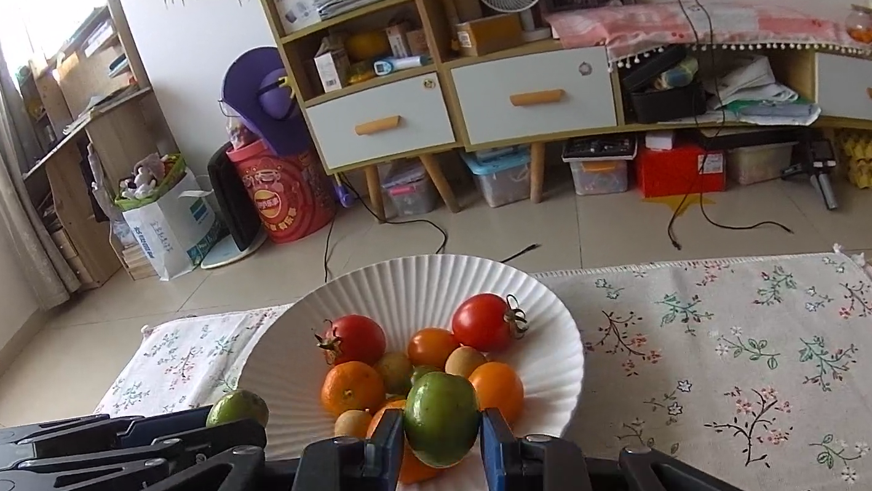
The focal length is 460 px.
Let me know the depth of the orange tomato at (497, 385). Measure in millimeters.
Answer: ~221 millimeters
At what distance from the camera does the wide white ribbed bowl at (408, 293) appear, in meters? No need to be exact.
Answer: ~0.33 meters
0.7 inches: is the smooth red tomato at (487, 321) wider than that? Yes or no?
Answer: Yes
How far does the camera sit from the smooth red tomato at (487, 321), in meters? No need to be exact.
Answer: ~0.26 meters
